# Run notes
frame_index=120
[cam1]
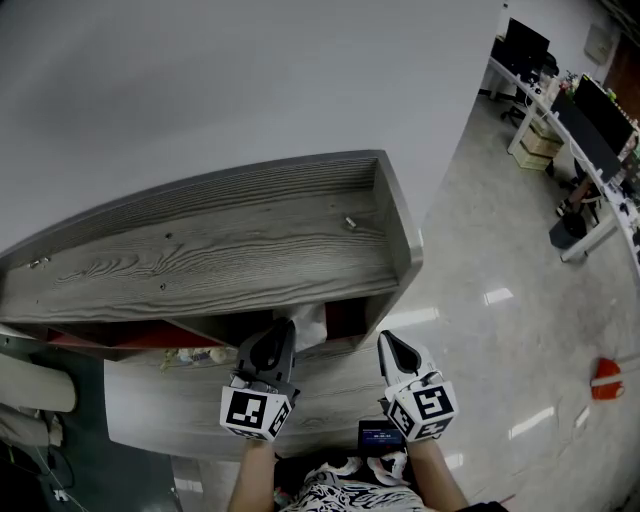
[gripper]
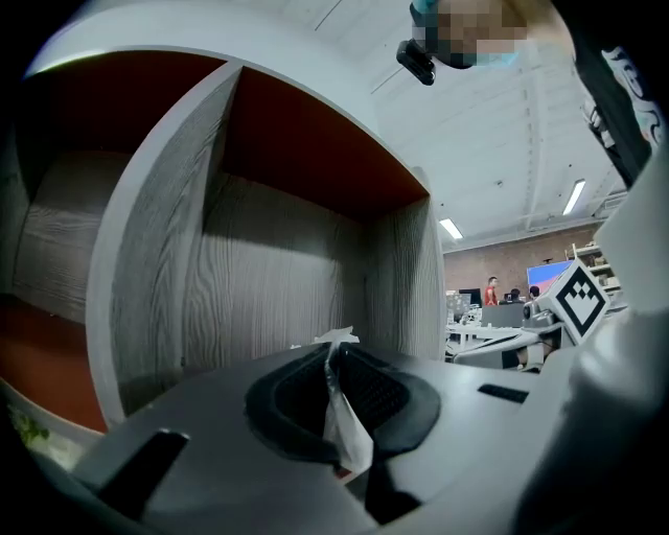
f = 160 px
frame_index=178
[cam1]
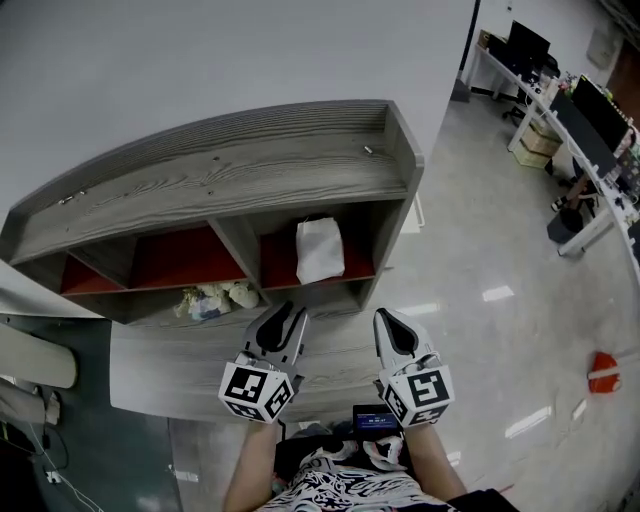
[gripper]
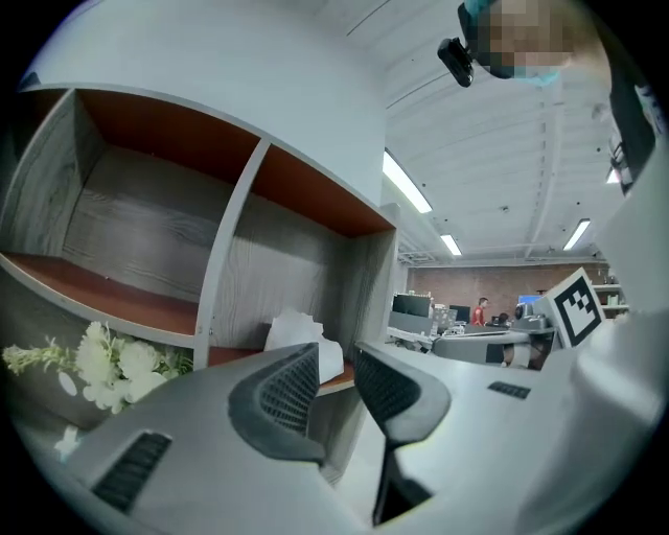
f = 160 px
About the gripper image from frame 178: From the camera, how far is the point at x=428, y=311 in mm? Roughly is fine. 1964
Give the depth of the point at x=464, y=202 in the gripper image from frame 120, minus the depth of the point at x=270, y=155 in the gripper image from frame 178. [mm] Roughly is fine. 2194
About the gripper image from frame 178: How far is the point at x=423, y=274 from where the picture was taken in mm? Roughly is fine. 4674
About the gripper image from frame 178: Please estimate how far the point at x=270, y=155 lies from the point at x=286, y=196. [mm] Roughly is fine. 88
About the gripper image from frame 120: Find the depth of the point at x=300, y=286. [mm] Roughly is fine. 197
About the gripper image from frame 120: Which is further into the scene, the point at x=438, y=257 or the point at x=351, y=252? point at x=351, y=252
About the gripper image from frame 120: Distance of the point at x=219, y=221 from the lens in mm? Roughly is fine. 146
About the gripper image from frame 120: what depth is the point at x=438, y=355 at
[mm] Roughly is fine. 156
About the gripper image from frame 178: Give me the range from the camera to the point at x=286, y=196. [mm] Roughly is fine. 241
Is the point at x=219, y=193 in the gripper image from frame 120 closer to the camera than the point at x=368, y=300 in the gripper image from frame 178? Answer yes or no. yes
